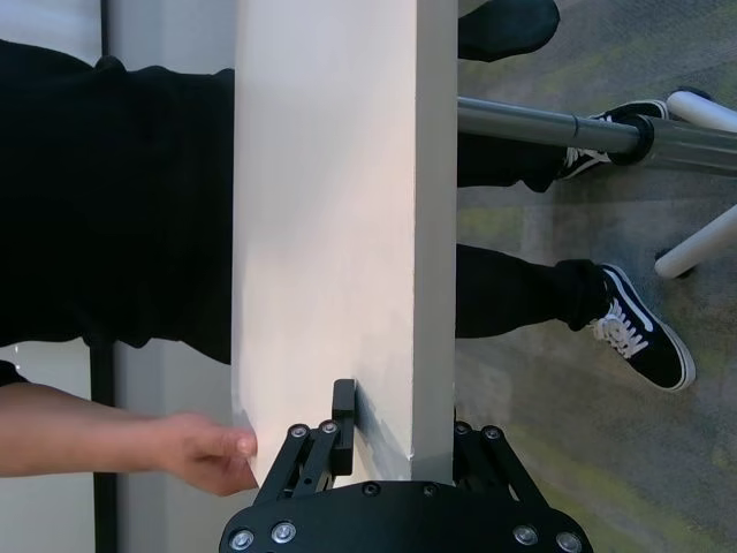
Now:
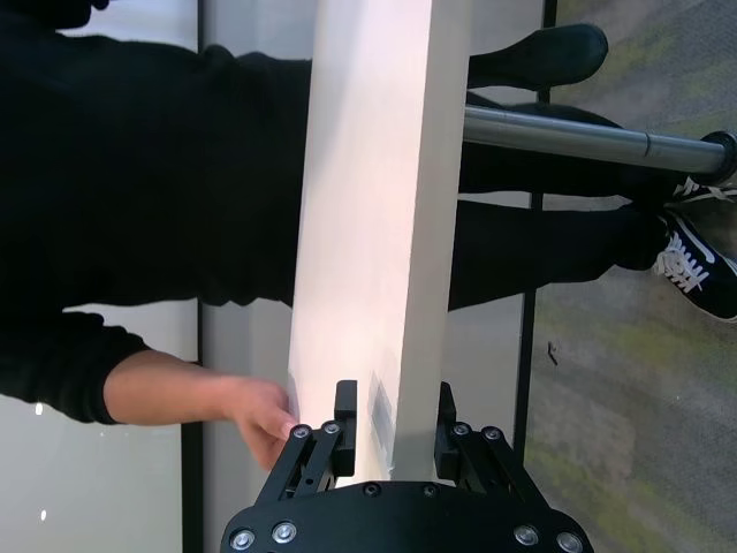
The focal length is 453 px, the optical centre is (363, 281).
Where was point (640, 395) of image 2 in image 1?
[516, 352]
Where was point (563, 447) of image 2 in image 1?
[460, 406]
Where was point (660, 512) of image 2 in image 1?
[531, 449]
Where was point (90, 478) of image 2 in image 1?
out of view
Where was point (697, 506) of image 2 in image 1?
[555, 438]
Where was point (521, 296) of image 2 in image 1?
hidden
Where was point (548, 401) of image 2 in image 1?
hidden
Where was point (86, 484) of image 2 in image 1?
out of view
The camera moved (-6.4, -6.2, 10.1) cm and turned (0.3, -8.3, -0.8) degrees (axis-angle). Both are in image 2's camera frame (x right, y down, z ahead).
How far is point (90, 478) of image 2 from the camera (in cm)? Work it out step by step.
In image 1: out of view, so can't triangulate
Depth by eye ≈ 111.4 cm
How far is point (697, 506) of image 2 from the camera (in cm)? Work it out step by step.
In image 1: (555, 438)
Lens distortion: small
Corrected for the turn = (555, 438) rotated by (-0.3, 8.3, 0.8) degrees = (636, 456)
Disparity in x = 636 - 697 = -61 px
Pixels from centre = 636 - 363 = 273 px
Depth = (focal length × move right - pixels from centre × move ahead) / disparity = (453 × (-6.4) - 273 × 10.1) / (-61) = (-2899.2 - 2757.3) / (-61) = -5656.5 / (-61) = 92.7 cm
